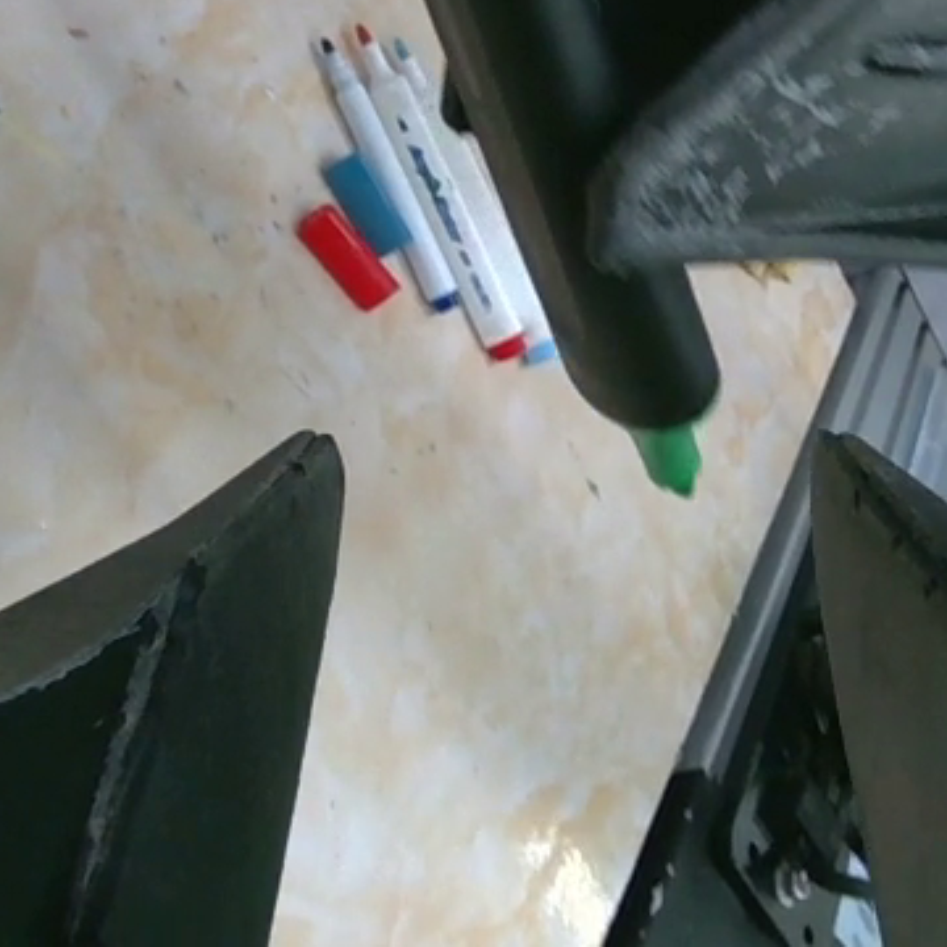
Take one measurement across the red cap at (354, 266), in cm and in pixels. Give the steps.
Actual size ~ 3.1 cm
Endpoints: (312, 214), (383, 302)
Size in pixels = sqrt((383 - 312)**2 + (302 - 214)**2) = 113 px
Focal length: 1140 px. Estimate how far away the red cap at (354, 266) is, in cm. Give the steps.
Distance from the camera = focal length * actual size / size in pixels = 1140 * 3.1 / 113 = 31.3 cm
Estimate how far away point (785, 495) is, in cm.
49.3
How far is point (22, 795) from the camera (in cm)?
6.5
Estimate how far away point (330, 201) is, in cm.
32.2
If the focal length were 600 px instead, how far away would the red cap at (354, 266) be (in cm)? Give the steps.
Distance from the camera = focal length * actual size / size in pixels = 600 * 3.1 / 113 = 16.5 cm
